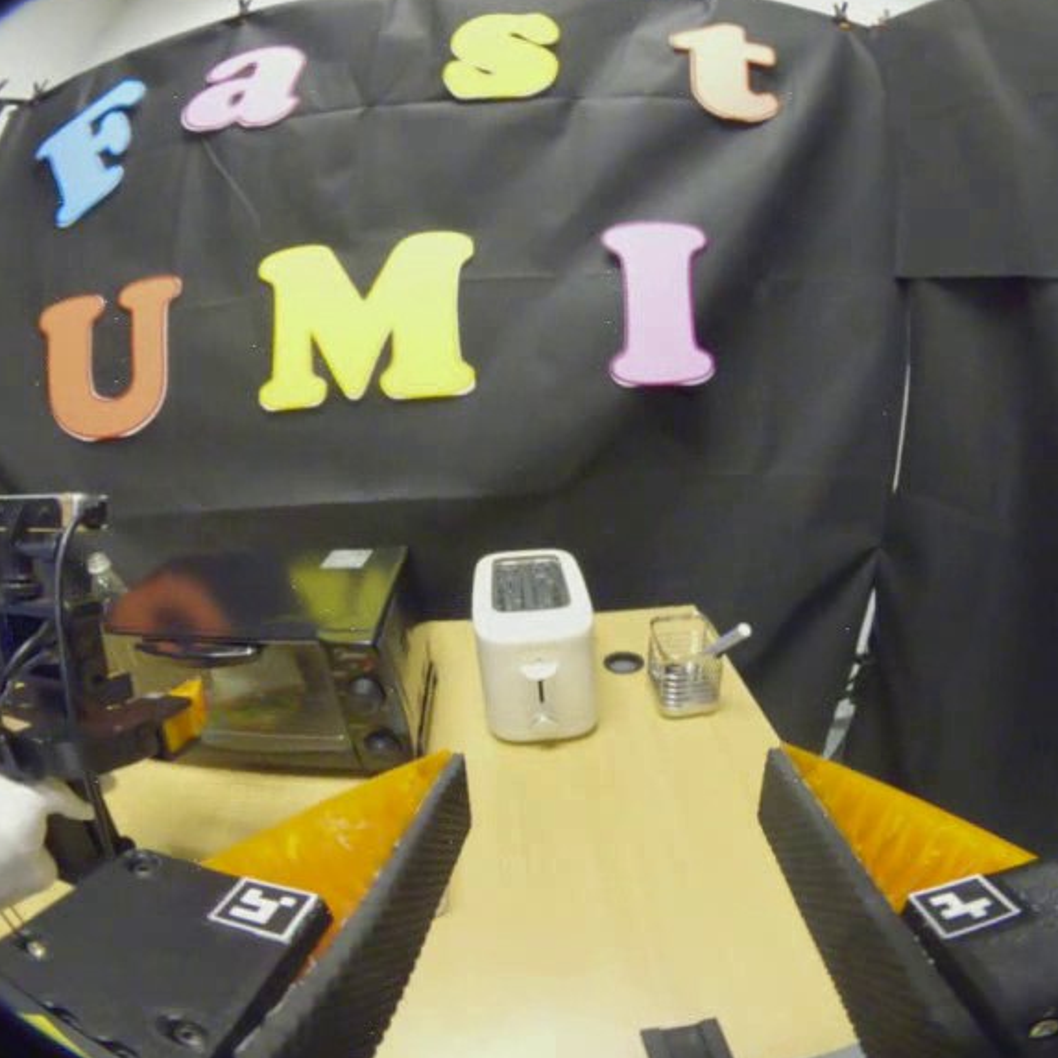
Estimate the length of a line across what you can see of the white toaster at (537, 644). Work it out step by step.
Actual size ≈ 11.6 cm
Edge pixels: (479, 650), (591, 640)
Apparent size = √((591 − 479)² + (650 − 640)²) = 112 px
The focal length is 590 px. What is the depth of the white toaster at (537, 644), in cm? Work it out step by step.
Distance = focal length × actual size / apparent size = 590 × 11.6 / 112 = 61.1 cm
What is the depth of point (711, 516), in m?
1.00
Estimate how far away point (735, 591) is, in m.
1.05
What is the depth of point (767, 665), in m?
1.12
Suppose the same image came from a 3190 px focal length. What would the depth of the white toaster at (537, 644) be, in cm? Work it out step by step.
Distance = focal length × actual size / apparent size = 3190 × 11.6 / 112 = 330.4 cm
